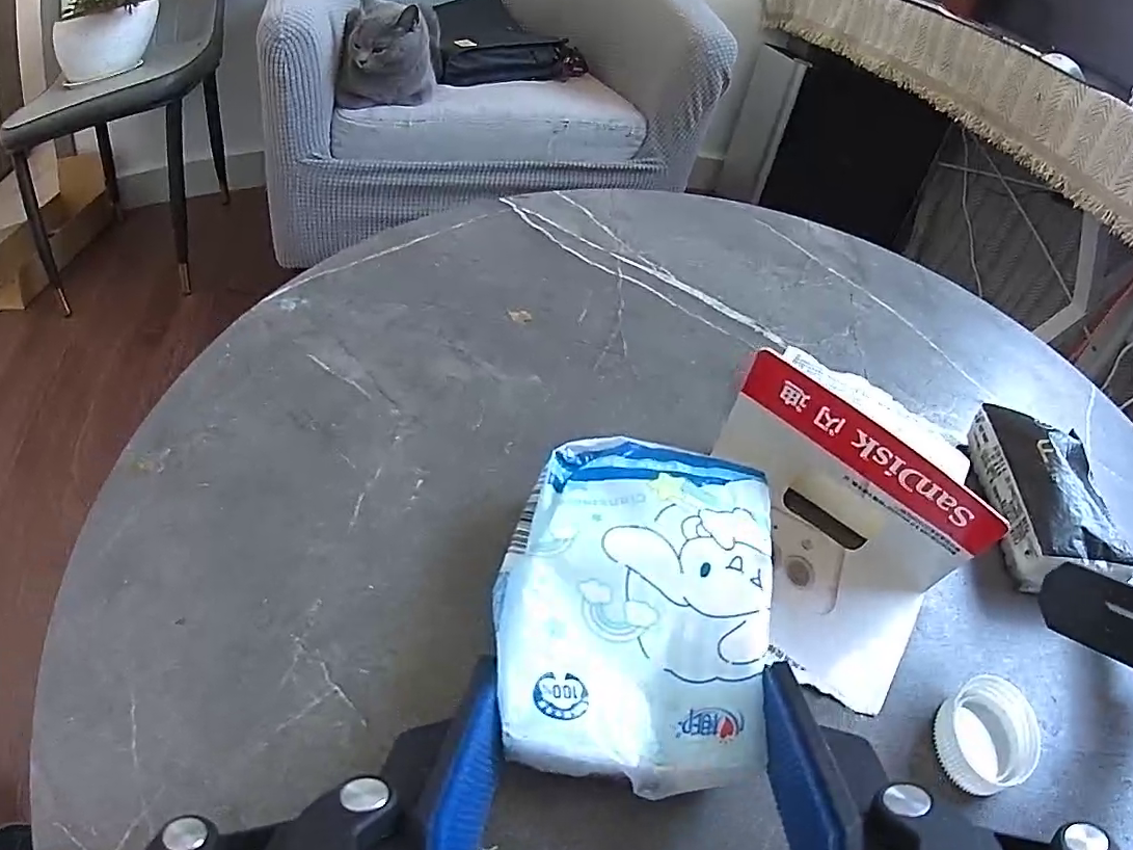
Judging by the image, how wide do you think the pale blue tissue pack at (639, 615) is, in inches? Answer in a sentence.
For the pale blue tissue pack at (639, 615), the width is 2.2 in.
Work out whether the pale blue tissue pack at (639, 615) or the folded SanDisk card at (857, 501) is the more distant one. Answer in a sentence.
Out of the pale blue tissue pack at (639, 615) and the folded SanDisk card at (857, 501), the one further from the camera is the folded SanDisk card.
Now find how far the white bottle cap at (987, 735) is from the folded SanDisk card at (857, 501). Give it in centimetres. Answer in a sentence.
The 3D distance between the folded SanDisk card at (857, 501) and the white bottle cap at (987, 735) comes to 7.3 cm.
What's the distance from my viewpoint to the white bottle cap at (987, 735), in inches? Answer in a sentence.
The white bottle cap at (987, 735) lies at roughly 5.6 in from the camera.
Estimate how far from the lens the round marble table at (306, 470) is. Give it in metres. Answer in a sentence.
The distance between the lens and the round marble table at (306, 470) is 0.151 m.
